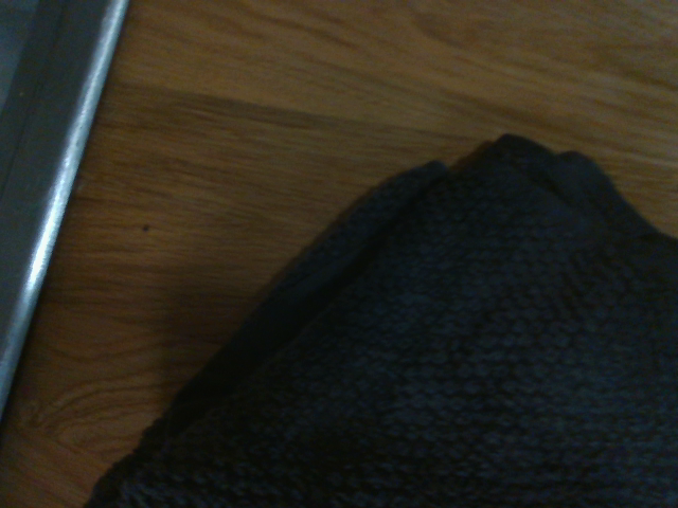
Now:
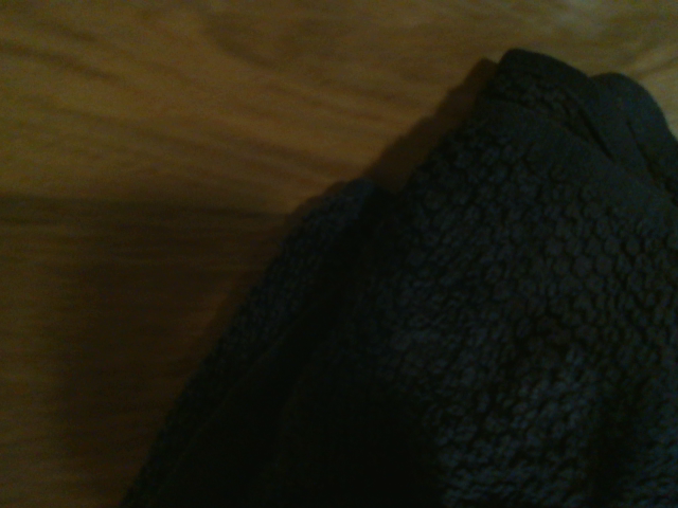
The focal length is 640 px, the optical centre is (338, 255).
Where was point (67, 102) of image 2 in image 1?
[338, 50]
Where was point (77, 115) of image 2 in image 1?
[344, 59]
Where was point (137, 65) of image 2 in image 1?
[387, 31]
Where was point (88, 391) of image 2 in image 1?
[323, 233]
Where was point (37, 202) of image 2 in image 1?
[309, 110]
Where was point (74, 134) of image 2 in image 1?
[340, 71]
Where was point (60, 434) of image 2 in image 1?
[301, 259]
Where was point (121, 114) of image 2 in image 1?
[371, 61]
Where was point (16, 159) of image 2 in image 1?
[300, 82]
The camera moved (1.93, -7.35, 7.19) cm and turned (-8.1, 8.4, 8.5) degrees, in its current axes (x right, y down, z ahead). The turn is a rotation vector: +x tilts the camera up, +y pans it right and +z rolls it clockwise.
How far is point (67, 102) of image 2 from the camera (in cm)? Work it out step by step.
Match in image 1: (338, 50)
Lens distortion: small
Corrected for the turn = (338, 50) rotated by (8.1, -8.4, -8.5) degrees = (201, -49)
Parallax in y = -49 − 102 = -151 px
Pixels from centre = -49 − 255 = -304 px
Depth = (focal length × move down − pixels from centre × move ahead) ÷ parallax = (640 × (-7.35) − (-304) × 7.19) ÷ (-151) = (-4704 − (-2185.76)) ÷ (-151) = -2518.24 ÷ (-151) = 16.7 cm
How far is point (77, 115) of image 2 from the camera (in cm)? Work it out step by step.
Match in image 1: (344, 59)
Lens distortion: small
Corrected for the turn = (344, 59) rotated by (8.1, -8.4, -8.5) degrees = (209, -40)
Parallax in y = -40 − 115 = -155 px
Pixels from centre = -40 − 255 = -295 px
Depth = (focal length × move down − pixels from centre × move ahead) ÷ parallax = (640 × (-7.35) − (-295) × 7.19) ÷ (-155) = (-4704 − (-2121.05)) ÷ (-155) = -2582.95 ÷ (-155) = 16.7 cm
